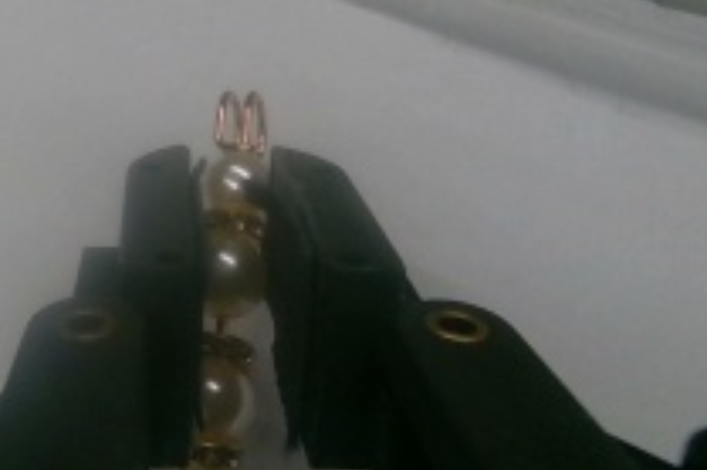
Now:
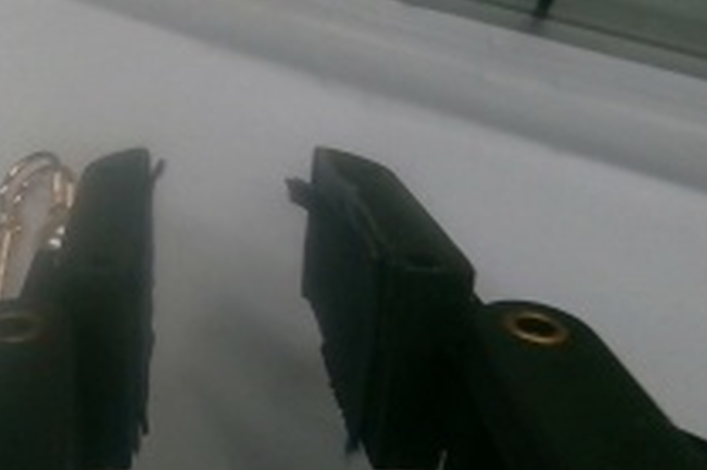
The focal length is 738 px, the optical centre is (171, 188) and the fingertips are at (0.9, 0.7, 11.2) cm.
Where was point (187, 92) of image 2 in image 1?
[420, 86]
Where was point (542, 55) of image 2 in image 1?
out of view
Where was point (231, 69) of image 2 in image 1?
[467, 65]
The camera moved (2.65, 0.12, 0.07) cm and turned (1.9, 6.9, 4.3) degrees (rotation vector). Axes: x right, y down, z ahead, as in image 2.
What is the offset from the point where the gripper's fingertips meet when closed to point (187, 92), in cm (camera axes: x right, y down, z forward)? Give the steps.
Match in image 1: (420, 86)
Lens distortion: small
Without the rotation = (420, 86) rotated by (-1.9, -6.9, -4.3) degrees = (317, 99)
Parallax in x = 317 − 187 = 130 px
Pixels from centre = 317 − 171 = 146 px
Depth = (focal length × move right − pixels from centre × move ahead) / parallax = (738 × 2.65 − 146 × 0.07) / 130 = (1955.7 − 10.22) / 130 = 1945.48 / 130 = 15.0 cm
Right of the camera = (x − centre x) × depth / focal length = (187 − 171) × 15.0 / 738 = 0.3 cm
Down from the camera = (y − centre y) × depth / focal length = (92 − 188) × 15.0 / 738 = -2.0 cm
From the fingertips = (right, down, depth) − fingertips = (0.3, -2.0, 15.0) − (0.9, 0.7, 11.2) = (-0.6, -2.7, 3.8) cm
Would closing now pinch that exact spot? no
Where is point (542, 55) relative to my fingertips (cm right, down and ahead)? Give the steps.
Match in image 1: out of view, so can't triangulate
Depth by eye ≈ 14.6 cm
Right of the camera = (x − centre x) × depth / focal length = (542 − 171) × 14.6 / 738 = 7.3 cm
Down from the camera = (y − centre y) × depth / focal length = (55 − 188) × 14.6 / 738 = -2.6 cm
From the fingertips = (right, down, depth) − fingertips = (7.3, -2.6, 14.6) − (0.9, 0.7, 11.2) = (6.4, -3.3, 3.4) cm
Would closing now pinch that exact spot? no
